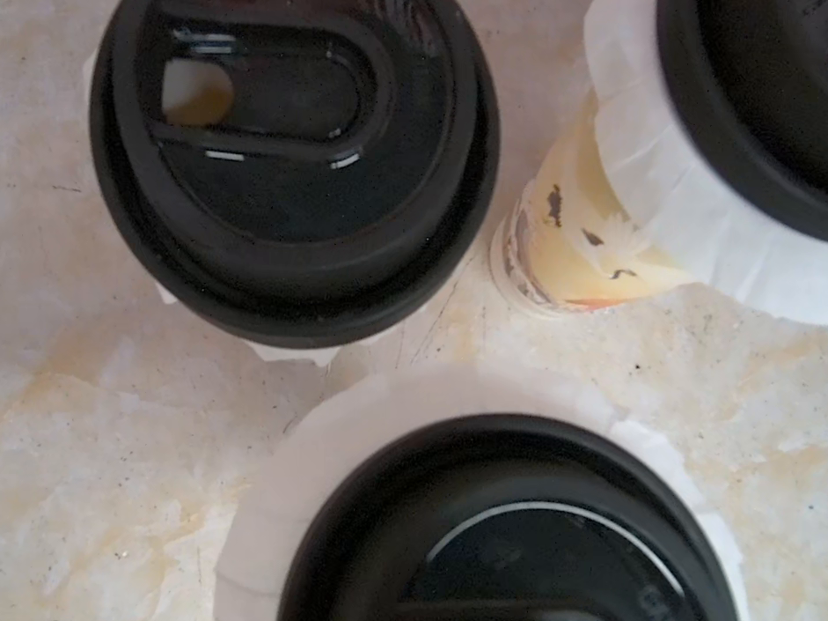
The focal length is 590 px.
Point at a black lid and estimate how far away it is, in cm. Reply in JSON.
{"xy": [299, 214], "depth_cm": 11.3}
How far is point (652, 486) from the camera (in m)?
0.117
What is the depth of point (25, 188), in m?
0.299
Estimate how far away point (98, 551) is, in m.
0.279
